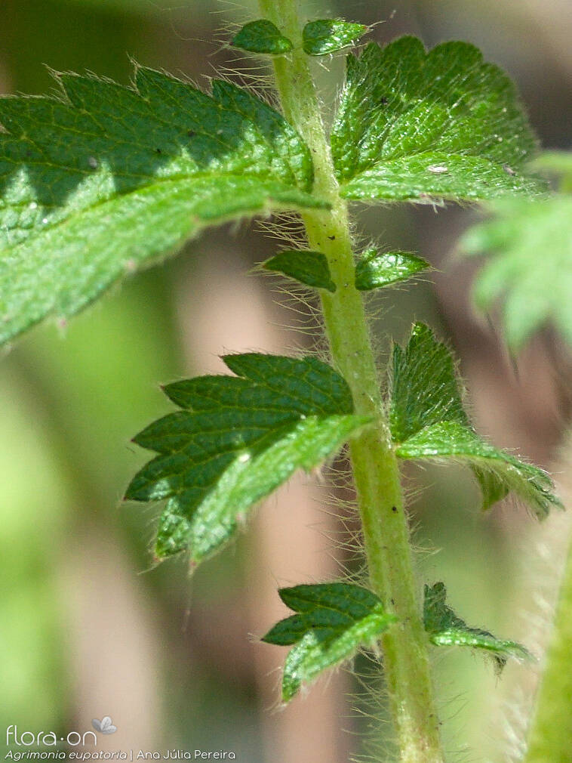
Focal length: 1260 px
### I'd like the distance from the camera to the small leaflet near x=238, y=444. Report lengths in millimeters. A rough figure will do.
Around 76 millimetres.

